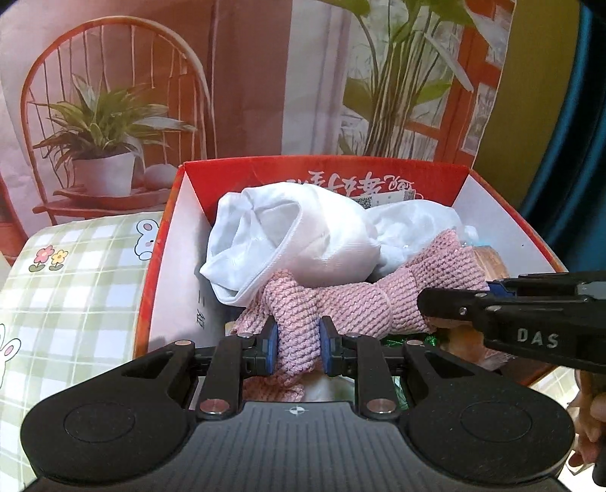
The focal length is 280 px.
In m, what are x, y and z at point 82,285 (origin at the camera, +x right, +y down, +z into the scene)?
(-0.263, 0.042, 0.281)

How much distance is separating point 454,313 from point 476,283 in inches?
1.43

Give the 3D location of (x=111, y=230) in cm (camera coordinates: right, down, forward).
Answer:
(-27.0, -3.2, 35.9)

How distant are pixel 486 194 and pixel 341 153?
0.997ft

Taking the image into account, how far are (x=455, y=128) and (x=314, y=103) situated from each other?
277 millimetres

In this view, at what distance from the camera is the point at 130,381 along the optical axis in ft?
0.20

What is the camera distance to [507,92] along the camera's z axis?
0.38m

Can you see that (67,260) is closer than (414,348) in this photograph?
No

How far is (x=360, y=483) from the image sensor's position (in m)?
0.04

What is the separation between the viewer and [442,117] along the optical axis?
0.43 meters

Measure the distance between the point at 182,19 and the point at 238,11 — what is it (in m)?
0.09

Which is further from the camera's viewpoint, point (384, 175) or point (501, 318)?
point (384, 175)

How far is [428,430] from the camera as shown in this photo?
0.05 m

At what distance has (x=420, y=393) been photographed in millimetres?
68

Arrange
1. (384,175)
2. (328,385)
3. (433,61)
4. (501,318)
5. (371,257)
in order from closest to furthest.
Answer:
1. (501,318)
2. (328,385)
3. (371,257)
4. (384,175)
5. (433,61)

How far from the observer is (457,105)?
0.41 metres

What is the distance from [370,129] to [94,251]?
0.48m

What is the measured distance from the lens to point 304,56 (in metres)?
0.37

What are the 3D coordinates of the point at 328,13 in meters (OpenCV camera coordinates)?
(0.055, -0.363, 0.316)

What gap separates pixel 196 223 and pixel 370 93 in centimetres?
36.6

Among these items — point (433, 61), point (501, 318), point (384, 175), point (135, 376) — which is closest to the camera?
point (135, 376)

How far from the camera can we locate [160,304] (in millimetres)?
140

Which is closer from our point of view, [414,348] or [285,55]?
[414,348]
